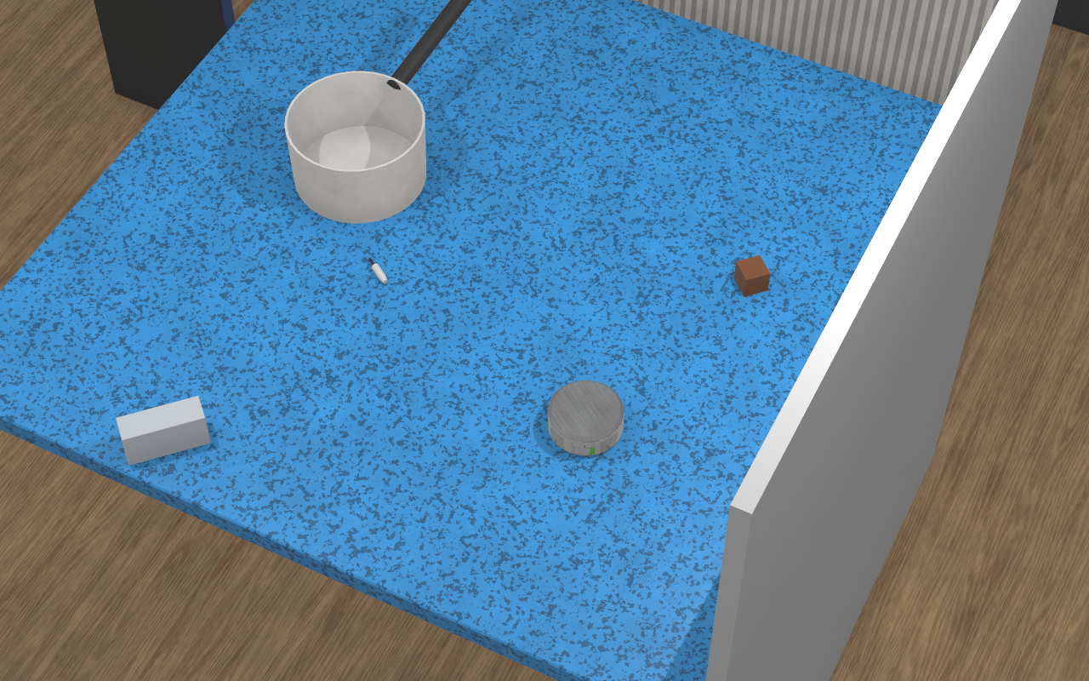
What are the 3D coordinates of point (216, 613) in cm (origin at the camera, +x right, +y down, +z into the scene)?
(-48.7, 40.5, 295.0)

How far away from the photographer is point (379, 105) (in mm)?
2494

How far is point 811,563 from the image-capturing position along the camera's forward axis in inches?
85.33

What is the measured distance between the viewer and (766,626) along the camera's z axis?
2015mm

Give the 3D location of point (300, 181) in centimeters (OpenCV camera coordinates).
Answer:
(-29.6, -19.3, 241.8)

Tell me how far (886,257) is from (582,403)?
491mm

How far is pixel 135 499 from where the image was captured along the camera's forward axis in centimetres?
307.4

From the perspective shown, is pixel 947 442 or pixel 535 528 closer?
pixel 535 528

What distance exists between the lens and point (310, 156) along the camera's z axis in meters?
2.492

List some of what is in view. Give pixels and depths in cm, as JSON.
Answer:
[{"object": "can", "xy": [585, 418], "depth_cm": 220.4}, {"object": "cube", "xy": [752, 276], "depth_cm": 233.8}]

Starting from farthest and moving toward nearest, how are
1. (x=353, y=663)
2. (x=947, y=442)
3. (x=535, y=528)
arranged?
(x=947, y=442)
(x=353, y=663)
(x=535, y=528)

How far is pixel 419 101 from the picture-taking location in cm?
242.5

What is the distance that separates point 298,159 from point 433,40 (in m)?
0.241

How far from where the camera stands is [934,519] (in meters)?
3.056

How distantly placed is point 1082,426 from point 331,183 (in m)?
1.403

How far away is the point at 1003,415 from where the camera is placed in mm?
3179

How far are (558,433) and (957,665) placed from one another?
98.6cm
